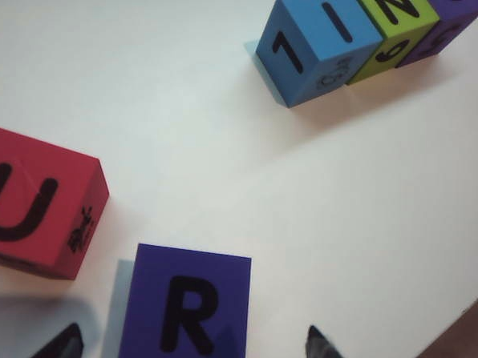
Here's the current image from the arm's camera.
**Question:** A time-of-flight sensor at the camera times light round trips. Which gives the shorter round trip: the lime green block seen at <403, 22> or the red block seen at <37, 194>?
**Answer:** The red block

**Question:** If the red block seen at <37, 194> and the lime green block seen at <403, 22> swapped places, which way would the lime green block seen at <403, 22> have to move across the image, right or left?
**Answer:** Left

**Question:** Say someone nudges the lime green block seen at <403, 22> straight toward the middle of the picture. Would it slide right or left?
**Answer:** Left

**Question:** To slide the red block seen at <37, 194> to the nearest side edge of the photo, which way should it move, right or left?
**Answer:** Left

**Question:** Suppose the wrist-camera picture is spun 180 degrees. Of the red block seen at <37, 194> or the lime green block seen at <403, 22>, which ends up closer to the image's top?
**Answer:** The red block

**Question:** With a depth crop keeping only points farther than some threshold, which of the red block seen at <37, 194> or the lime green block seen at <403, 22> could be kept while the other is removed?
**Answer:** The lime green block

